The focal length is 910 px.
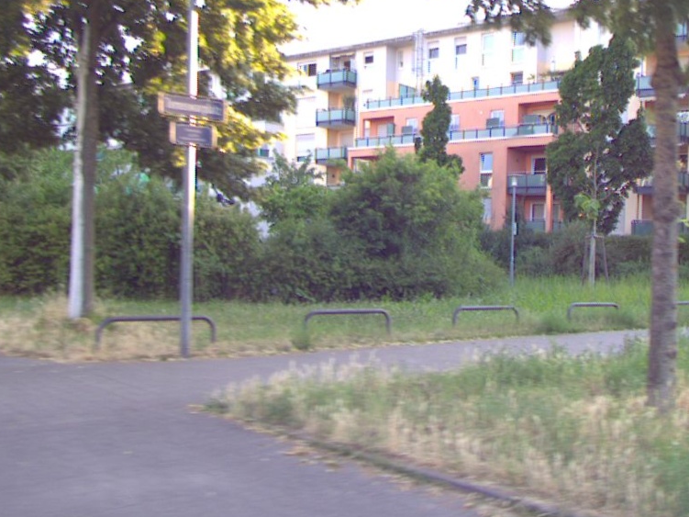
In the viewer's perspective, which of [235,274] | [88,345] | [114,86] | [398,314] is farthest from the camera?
[235,274]

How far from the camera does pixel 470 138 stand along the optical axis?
193 feet

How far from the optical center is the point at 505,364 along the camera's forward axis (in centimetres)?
950

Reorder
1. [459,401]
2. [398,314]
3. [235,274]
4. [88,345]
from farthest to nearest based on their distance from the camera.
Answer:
[235,274] → [398,314] → [88,345] → [459,401]

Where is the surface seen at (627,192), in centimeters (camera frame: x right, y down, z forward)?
(1462, -329, 4671)

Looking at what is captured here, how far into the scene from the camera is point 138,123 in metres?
13.6

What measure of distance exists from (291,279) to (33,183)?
8.73m

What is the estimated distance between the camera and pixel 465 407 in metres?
6.98

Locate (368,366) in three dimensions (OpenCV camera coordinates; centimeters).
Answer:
(27, 115, 1006)

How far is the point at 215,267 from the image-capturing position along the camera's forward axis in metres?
19.4

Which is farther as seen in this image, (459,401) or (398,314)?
(398,314)

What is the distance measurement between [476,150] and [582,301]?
39573 millimetres

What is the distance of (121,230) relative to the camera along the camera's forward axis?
20.0 metres

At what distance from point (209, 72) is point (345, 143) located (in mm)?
59088

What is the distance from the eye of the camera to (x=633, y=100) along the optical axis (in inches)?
2184

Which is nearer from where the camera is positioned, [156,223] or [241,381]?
[241,381]

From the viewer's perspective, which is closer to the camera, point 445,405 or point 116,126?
point 445,405

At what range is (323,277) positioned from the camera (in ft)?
66.3

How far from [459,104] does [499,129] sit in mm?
4203

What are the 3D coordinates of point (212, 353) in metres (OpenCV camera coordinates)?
(-1.54, 1.06, 10.64)

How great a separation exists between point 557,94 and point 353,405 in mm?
51631

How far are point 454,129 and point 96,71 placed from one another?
47.7 meters

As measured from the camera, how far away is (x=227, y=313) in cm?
1634
